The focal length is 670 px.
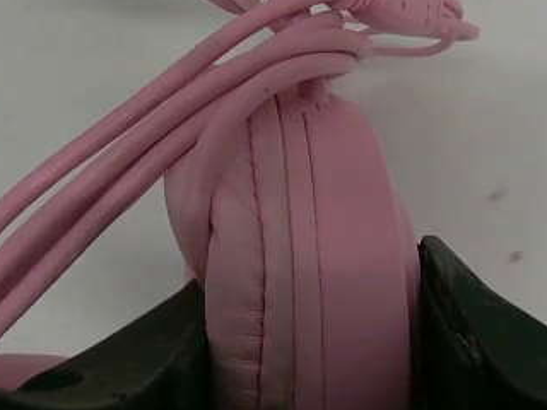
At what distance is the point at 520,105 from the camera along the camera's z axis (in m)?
0.277

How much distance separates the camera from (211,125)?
0.354 feet

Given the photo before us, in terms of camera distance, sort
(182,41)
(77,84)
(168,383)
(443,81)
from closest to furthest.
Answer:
(168,383), (443,81), (182,41), (77,84)

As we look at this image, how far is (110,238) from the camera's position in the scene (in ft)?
1.196

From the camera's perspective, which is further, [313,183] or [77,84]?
[77,84]

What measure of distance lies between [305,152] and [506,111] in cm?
20.0

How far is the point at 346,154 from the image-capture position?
10.9 centimetres

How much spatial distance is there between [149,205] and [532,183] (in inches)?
7.48

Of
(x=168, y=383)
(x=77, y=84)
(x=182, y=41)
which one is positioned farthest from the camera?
(x=77, y=84)

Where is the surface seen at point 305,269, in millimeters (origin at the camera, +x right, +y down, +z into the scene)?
(5, 9, 97)

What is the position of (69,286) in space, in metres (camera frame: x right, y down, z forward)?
(-0.108, 0.043, 0.376)

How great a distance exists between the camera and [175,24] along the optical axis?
349mm

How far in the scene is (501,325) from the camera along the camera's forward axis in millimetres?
91

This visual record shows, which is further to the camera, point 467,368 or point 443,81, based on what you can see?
point 443,81

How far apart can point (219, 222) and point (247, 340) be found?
1.8 centimetres

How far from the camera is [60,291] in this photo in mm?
379

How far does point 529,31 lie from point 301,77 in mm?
202

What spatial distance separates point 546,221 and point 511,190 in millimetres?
19

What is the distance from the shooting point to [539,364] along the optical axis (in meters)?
0.077

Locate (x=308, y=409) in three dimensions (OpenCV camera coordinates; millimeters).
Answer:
(5, 28, 94)

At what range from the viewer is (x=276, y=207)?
10.0 cm

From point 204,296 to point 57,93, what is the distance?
0.999ft

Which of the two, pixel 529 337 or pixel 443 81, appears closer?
pixel 529 337
